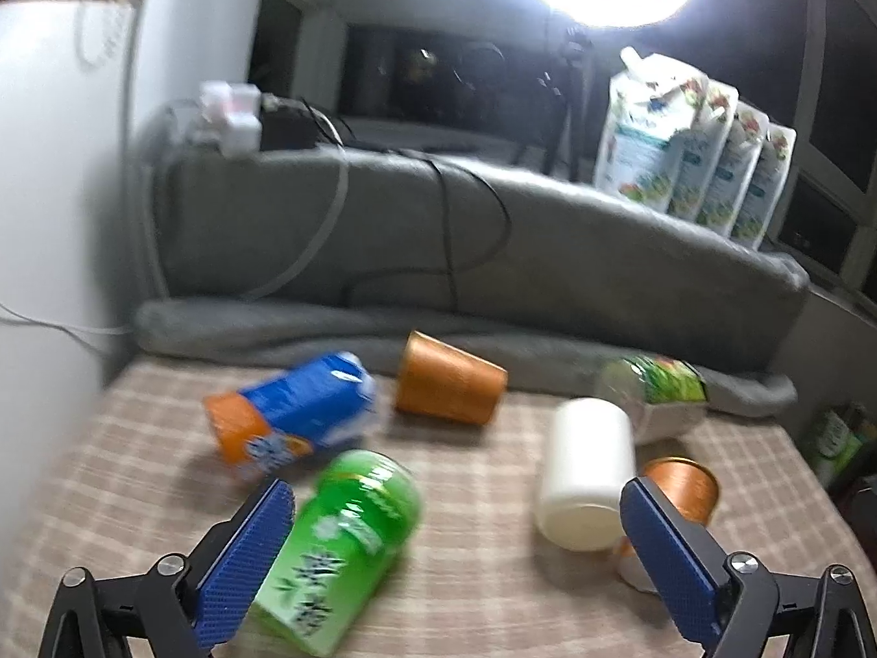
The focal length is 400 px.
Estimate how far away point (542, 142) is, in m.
0.393
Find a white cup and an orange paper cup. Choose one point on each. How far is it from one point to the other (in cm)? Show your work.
White cup: at (589, 450), depth: about 25.2 cm
Orange paper cup: at (449, 383), depth: about 31.4 cm
Difference across the image: about 10.3 cm
Depth difference = 31.4 - 25.2 = 6.2 cm
Distance = sqrt(difference across the image^2 + depth difference^2) = sqrt(10.3^2 + 6.2^2) = 12.0 cm
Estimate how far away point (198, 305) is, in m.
0.340
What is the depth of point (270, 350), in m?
0.350
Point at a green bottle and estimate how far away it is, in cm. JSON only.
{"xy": [348, 535], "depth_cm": 18.1}
